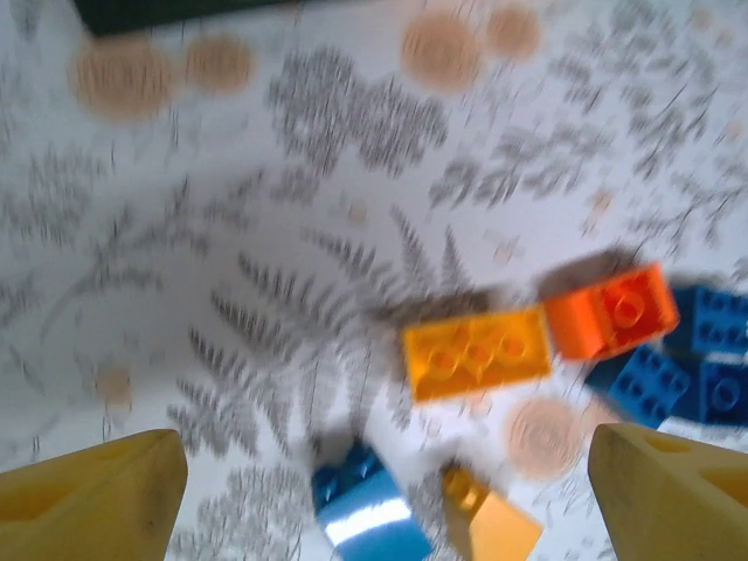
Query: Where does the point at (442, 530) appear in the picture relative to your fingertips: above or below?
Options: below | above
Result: below
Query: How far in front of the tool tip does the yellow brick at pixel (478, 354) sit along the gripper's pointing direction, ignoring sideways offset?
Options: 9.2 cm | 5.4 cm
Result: 9.2 cm
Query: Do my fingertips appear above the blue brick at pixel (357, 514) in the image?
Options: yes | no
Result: yes
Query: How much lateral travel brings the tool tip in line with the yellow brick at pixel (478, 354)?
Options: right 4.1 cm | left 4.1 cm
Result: right 4.1 cm
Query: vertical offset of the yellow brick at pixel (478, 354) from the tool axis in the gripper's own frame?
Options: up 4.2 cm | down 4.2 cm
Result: down 4.2 cm
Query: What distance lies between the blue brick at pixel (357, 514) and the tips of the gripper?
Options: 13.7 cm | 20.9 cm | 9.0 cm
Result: 9.0 cm
